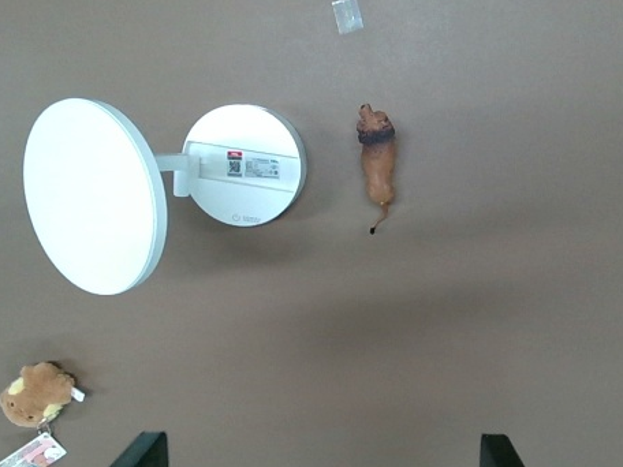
From where the picture was taken, the tag at (32, 459) is about 667mm away.
From where the picture was taken, the surface at (215, 171) is about 527mm away.
From where the picture was taken, the surface at (127, 79) is about 548mm away.
From where the picture was taken, the surface at (138, 231) is about 312mm away.
From where the picture was taken, the surface at (458, 124) is about 510mm away.
From where the picture was taken, the surface at (130, 343) is about 615mm away.
Seen from the camera, the surface at (14, 153) lies at a depth of 584mm.
The depth of the surface at (122, 239) is 320mm.
